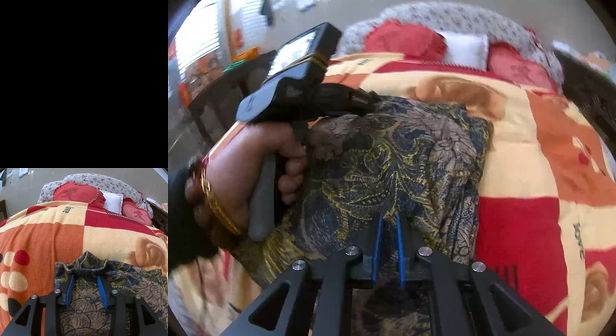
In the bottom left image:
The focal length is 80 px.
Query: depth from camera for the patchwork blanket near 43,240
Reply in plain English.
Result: From where the picture was taken, the patchwork blanket near 43,240 is about 127 mm away.
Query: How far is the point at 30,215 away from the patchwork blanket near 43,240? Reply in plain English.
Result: The actual distance between the point at 30,215 and the patchwork blanket near 43,240 is close to 141 mm.
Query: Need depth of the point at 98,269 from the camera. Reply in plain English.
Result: The point at 98,269 lies at roughly 105 mm from the camera.
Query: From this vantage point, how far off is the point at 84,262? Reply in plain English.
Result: Along the camera's viewing axis, the point at 84,262 is 112 mm out.
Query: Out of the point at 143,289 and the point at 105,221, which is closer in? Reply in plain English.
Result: Depth-wise, of the point at 143,289 and the point at 105,221, the nearer is the point at 143,289.
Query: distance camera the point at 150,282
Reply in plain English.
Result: From where the picture was taken, the point at 150,282 is about 96 mm away.
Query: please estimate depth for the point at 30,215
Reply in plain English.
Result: Looking through the camera, the point at 30,215 is about 182 mm away.
